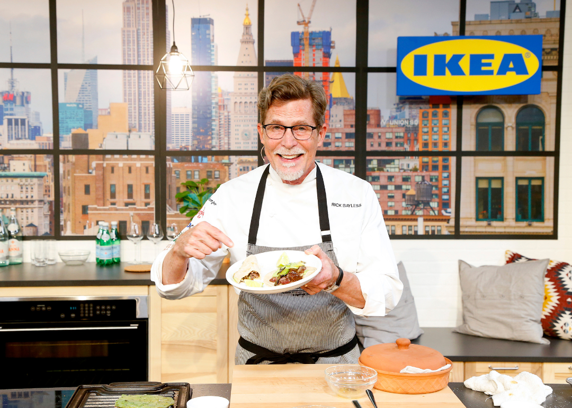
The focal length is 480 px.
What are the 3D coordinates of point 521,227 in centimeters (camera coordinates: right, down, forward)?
(166, 17, 337)

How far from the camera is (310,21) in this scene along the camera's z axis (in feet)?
11.0

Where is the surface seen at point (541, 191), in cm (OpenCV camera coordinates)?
(179, -9, 336)

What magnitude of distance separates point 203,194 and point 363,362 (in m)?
2.03

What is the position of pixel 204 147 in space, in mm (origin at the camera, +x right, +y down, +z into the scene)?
(-572, -397, 3373)

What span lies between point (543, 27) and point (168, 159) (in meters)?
2.76

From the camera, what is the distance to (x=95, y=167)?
3.33 m

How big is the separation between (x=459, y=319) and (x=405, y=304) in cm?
64

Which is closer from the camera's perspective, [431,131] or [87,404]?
[87,404]

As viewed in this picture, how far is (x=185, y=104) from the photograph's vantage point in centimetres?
334

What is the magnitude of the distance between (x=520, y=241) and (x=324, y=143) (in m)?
1.53

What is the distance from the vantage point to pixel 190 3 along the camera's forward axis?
3.31 meters

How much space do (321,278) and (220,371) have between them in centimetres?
173

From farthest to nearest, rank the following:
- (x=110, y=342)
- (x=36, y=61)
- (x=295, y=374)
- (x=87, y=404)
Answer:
(x=36, y=61)
(x=110, y=342)
(x=295, y=374)
(x=87, y=404)

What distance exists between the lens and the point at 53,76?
329 cm

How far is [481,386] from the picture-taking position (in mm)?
1344

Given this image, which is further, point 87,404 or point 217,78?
point 217,78

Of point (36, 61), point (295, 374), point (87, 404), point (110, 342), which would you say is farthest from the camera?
point (36, 61)

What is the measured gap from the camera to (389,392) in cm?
127

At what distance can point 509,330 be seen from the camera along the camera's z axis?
9.45 feet

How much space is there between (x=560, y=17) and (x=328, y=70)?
1640mm

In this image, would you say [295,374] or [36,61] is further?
[36,61]

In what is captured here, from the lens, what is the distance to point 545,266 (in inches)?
118
